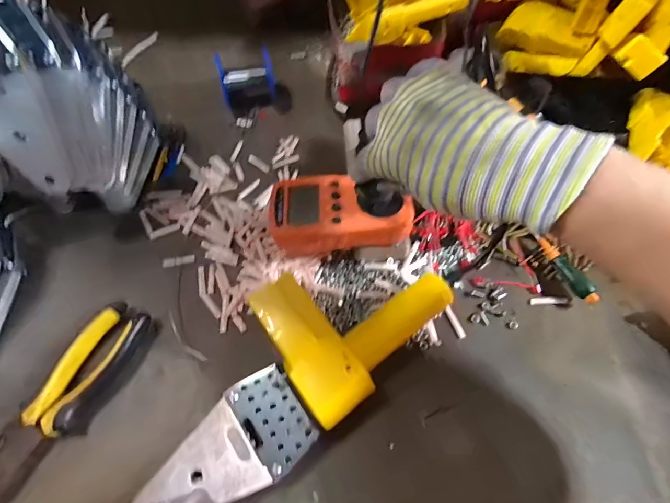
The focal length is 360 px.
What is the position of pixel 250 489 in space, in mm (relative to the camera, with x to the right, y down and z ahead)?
(-59, 165, 246)

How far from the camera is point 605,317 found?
331 millimetres

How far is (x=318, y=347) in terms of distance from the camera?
0.27 metres

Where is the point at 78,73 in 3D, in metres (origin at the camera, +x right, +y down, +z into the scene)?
(-0.211, -0.146, 0.292)

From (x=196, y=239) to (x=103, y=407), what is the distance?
0.546ft

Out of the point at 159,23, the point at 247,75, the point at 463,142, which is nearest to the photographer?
the point at 463,142

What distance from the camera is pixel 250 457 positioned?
0.840 ft

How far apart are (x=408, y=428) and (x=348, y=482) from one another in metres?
0.06

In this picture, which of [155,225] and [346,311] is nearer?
[346,311]

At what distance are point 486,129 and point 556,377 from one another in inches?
9.43

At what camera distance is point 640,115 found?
1.418 feet

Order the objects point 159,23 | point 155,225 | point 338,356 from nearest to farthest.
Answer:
point 338,356 → point 155,225 → point 159,23

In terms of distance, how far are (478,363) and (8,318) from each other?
419 millimetres

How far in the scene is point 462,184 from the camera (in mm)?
204

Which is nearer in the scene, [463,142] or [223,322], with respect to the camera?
[463,142]

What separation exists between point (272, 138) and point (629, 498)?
0.48m

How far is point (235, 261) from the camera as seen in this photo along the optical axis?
1.164 ft

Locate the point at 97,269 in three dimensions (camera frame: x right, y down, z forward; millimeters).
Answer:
(-234, 18, 349)

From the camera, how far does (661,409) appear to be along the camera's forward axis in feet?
0.97

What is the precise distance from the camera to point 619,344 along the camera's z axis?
31.9cm

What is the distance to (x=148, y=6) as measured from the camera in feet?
2.16

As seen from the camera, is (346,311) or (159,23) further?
(159,23)

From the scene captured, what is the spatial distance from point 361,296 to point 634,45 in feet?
1.34
